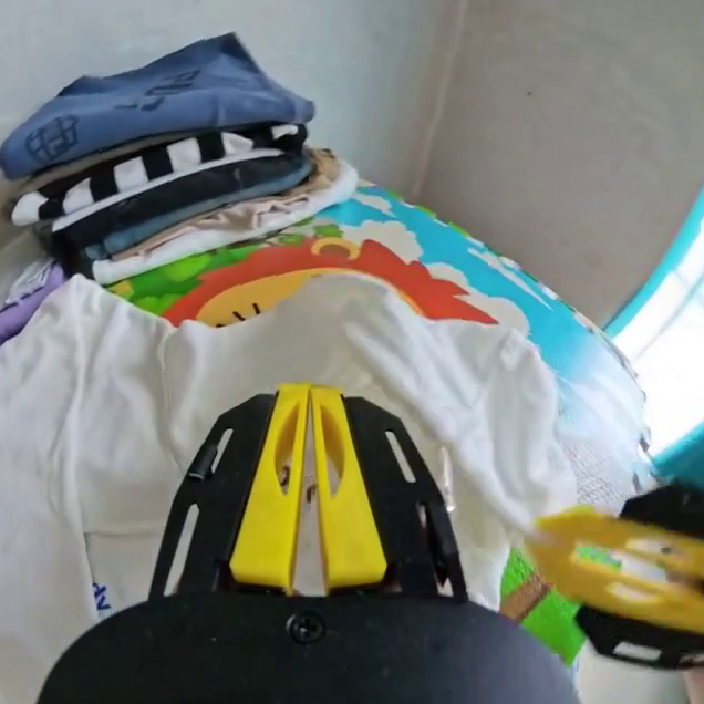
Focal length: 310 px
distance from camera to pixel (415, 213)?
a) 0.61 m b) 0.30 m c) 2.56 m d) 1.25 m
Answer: a
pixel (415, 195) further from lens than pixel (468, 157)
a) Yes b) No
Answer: a
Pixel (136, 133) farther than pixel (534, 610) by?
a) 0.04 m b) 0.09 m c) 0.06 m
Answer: b
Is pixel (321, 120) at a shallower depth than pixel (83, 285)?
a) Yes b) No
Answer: b
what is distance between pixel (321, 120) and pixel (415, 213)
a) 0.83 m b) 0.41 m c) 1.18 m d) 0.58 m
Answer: d
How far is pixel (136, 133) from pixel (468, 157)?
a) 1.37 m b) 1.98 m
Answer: a
